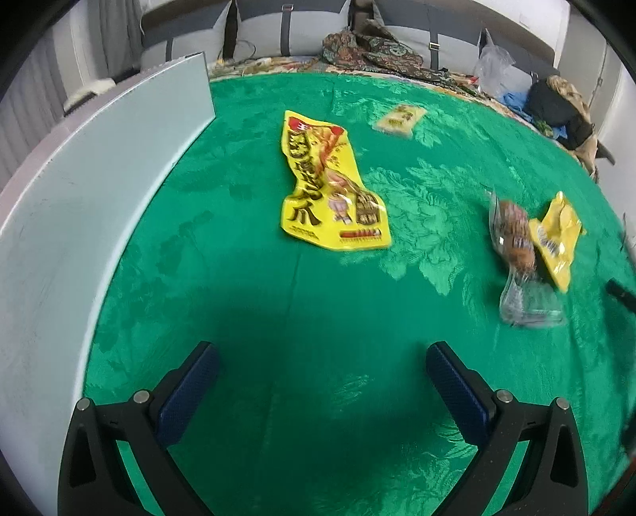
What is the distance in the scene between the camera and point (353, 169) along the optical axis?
182 mm

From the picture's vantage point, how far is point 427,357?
11.1 cm

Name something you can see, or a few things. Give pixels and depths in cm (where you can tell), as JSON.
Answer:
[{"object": "smaller yellow packet", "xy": [557, 238]}, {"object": "small pale-yellow wrapped snack", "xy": [400, 119], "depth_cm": 23.4}, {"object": "tall pale grey panel", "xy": [99, 191]}]

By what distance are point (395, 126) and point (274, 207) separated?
177 mm

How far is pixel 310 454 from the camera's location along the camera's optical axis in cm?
9.4

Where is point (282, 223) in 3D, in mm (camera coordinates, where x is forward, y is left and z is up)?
(155, 24, 31)

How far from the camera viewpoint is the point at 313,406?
0.349 feet

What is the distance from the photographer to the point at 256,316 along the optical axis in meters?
0.130

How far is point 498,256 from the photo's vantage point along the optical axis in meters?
0.153

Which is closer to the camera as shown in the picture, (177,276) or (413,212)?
(177,276)

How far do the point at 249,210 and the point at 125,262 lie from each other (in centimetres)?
10.8

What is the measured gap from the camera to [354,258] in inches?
5.88

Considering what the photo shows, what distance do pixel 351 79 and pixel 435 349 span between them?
469 millimetres

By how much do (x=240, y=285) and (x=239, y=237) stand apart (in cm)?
3.6

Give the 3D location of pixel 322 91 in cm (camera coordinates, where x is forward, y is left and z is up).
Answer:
(30.5, -0.5, 27.7)

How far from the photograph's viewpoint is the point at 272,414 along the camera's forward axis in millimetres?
104

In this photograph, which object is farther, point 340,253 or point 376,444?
point 340,253

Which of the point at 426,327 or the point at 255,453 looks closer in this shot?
the point at 255,453
